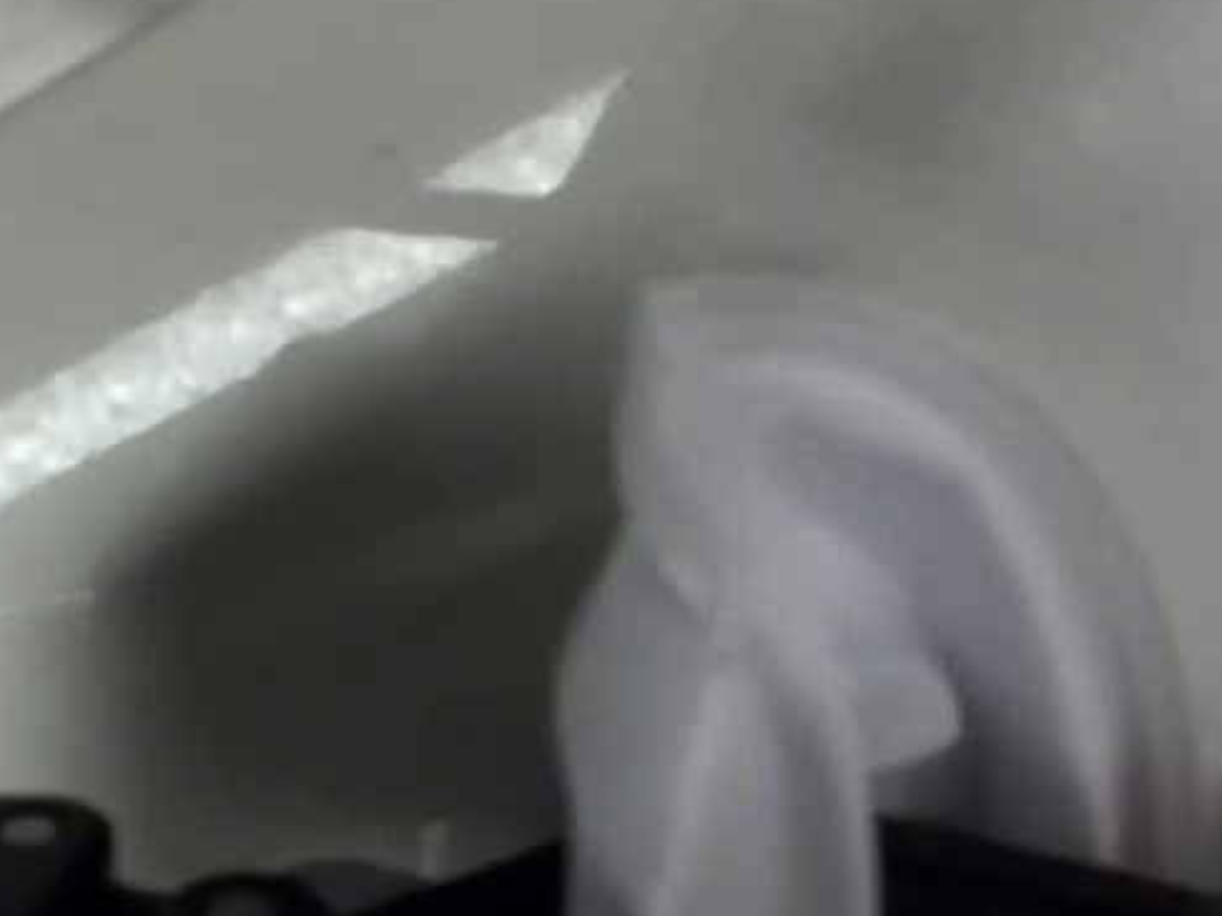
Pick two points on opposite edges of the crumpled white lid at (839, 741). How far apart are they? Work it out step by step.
Actual size ~ 4.9 cm
Edges: (558, 741), (1193, 741)
Size in pixels = 1193 - 558 = 635 px
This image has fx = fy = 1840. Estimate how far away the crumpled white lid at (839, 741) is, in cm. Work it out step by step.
Depth = focal length * actual size / size in pixels = 1840 * 4.9 / 635 = 14.2 cm
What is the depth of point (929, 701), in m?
0.14
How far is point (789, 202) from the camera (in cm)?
12.4
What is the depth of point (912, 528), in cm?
13.8
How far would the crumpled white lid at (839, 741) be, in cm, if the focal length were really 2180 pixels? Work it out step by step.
Depth = focal length * actual size / size in pixels = 2180 * 4.9 / 635 = 16.8 cm
